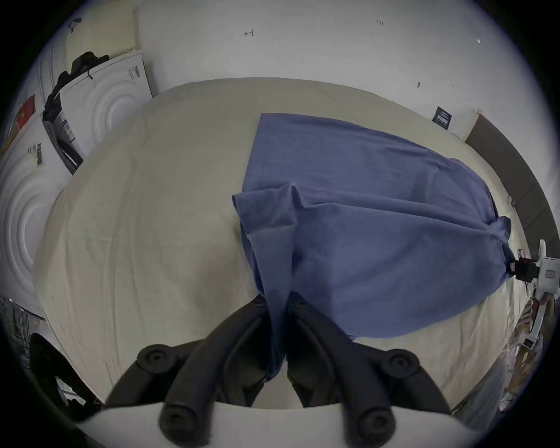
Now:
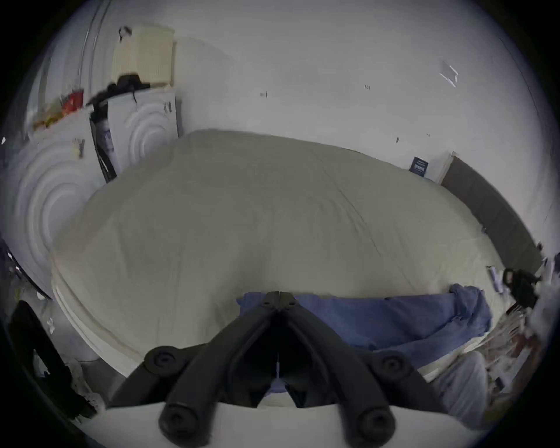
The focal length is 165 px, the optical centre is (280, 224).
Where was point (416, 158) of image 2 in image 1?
[439, 109]
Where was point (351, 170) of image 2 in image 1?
[370, 110]
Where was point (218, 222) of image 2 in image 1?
[155, 208]
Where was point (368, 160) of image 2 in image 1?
[387, 104]
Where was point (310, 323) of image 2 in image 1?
on the gripper
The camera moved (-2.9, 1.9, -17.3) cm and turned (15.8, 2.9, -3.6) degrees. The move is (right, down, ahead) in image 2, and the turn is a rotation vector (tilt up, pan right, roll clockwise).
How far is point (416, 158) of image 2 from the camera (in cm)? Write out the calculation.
Same point in image 1: (439, 109)
Lens distortion: too large to triangulate
Estimated depth ~ 95.8 cm
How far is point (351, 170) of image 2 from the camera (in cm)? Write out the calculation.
Same point in image 1: (370, 110)
Lens distortion: too large to triangulate
Estimated depth ~ 64.7 cm
